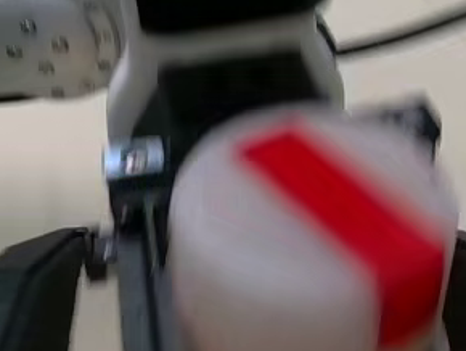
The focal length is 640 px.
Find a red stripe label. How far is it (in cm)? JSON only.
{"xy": [399, 255], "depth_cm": 8.3}
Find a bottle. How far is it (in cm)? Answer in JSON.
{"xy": [314, 218], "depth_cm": 8.7}
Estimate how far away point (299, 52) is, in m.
0.149
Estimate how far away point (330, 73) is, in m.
0.157
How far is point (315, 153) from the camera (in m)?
0.097
